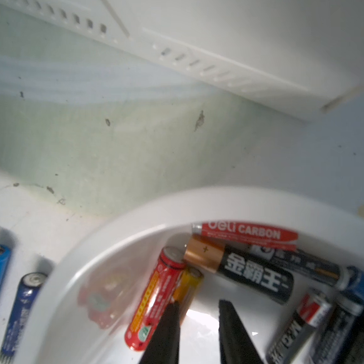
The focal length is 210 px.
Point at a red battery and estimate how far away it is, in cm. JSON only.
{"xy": [155, 298], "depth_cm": 9.6}
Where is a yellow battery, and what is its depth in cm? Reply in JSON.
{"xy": [188, 289], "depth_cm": 9.9}
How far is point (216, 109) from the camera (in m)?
0.103
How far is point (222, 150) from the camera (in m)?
0.104
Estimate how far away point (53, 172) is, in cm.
11.9
